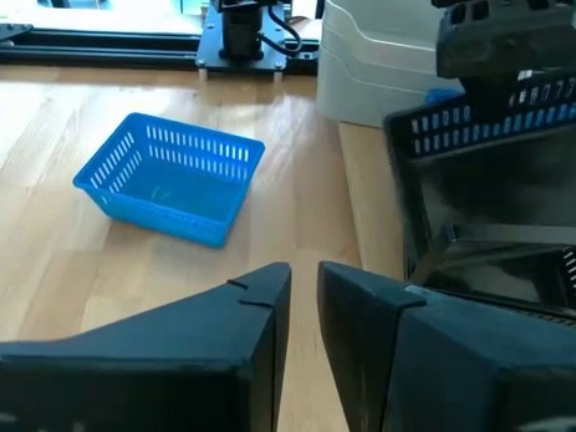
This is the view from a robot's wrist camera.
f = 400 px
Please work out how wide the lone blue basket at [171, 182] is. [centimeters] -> Approximately 16 cm
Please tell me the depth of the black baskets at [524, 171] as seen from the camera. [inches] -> Approximately 14 in
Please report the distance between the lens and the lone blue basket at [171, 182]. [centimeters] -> Approximately 47 cm
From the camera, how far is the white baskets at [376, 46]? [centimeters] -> Approximately 40 cm
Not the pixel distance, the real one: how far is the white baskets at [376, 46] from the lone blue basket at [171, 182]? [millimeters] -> Approximately 263 mm
